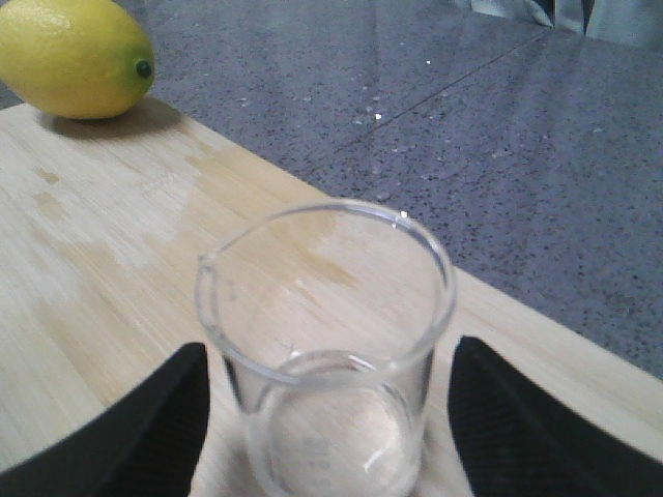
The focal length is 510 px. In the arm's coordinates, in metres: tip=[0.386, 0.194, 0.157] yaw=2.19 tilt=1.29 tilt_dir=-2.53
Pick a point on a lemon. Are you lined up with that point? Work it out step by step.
Lemon: at (77, 57)
Going straight down, the gripper lands at: (336, 435)
Gap right in the picture: about -0.114 m
Gap up in the picture: about 0.160 m
Picture right, in the arm's axes = (cos(yaw), sin(yaw)) = (cos(2.19), sin(2.19)) = (-0.580, 0.814)
Picture up, in the arm's axes = (-sin(yaw), cos(yaw)) = (-0.814, -0.580)
Move = gap right * picture right + gap up * picture up = -0.114 * (-0.580, 0.814) + 0.160 * (-0.814, -0.580) = (-0.064, -0.186) m
New position = tip + move = (0.386, 0.194) + (-0.064, -0.186) = (0.322, 0.008) m
Length of the move = sqrt((-0.064)^2 + (-0.186)^2) = 0.197 m
Lined up (within 0.02 m)? 0.197 >= 0.02, so no
